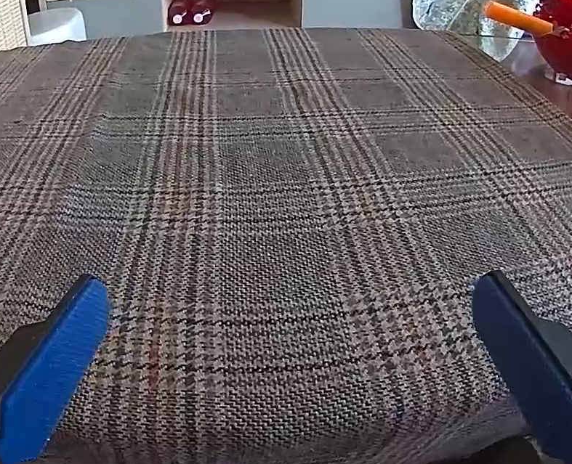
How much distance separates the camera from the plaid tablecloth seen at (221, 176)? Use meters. 0.307m
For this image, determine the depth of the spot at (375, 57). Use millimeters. 493mm
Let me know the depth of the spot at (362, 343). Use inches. 8.2in
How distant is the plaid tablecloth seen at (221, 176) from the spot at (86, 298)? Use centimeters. 21.4cm
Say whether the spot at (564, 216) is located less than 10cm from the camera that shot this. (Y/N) N
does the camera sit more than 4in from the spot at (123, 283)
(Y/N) Y
